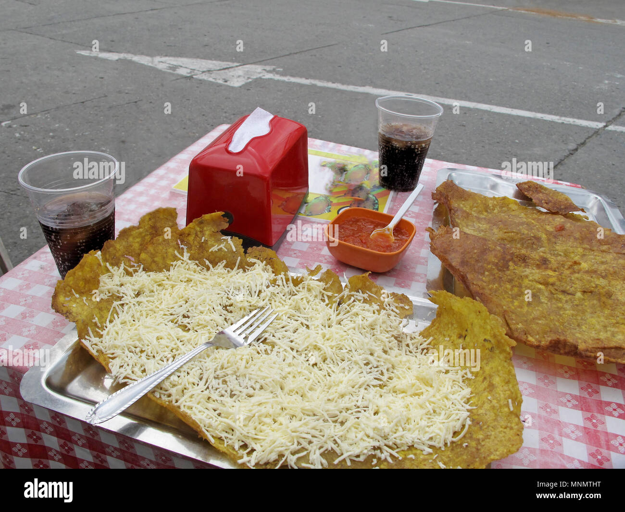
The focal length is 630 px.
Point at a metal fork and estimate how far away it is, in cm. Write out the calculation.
Location: (150, 381)
Endpoints: (85, 418), (276, 313)
Size in the image = √((276 − 85)² + (418 − 313)²) = 218 px
True size ≈ 17.4 cm
Depth = focal length × true size / size in the image = 630 × 17.4 / 218 = 50.3 cm
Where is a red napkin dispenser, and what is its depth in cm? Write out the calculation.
Location: (252, 180)
Endpoints: (186, 220), (307, 146)
Size in the image = √((307 − 186)² + (220 − 146)²) = 142 px
True size ≈ 14.9 cm
Depth = focal length × true size / size in the image = 630 × 14.9 / 142 = 66.1 cm
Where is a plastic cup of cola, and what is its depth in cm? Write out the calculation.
Location: (72, 202)
Endpoints: (70, 151), (75, 266)
Size in the image = √((75 − 70)² + (266 − 151)²) = 115 px
True size ≈ 11.2 cm
Depth = focal length × true size / size in the image = 630 × 11.2 / 115 = 61.4 cm
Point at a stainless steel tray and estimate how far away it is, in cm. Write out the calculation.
Location: (145, 416)
Endpoints: (26, 400), (429, 322)
Size in the image = √((429 − 26)² + (400 − 322)²) = 410 px
True size ≈ 33.0 cm
Depth = focal length × true size / size in the image = 630 × 33.0 / 410 = 50.7 cm
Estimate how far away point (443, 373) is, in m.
0.532
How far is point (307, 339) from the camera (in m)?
0.549
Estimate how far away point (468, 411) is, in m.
0.502
